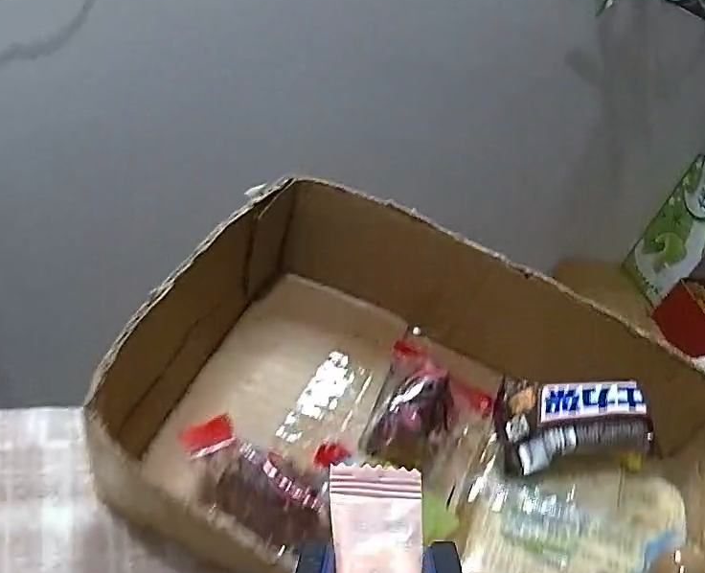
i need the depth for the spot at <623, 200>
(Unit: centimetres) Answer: About 81.4 cm.
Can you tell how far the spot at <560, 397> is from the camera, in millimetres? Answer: About 222 mm.
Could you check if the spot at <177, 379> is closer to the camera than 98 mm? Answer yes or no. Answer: No.
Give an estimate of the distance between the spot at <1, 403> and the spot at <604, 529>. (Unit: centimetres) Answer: About 83.0 cm.
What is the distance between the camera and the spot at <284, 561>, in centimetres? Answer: About 14.5 cm.
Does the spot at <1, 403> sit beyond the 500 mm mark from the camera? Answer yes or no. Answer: Yes.
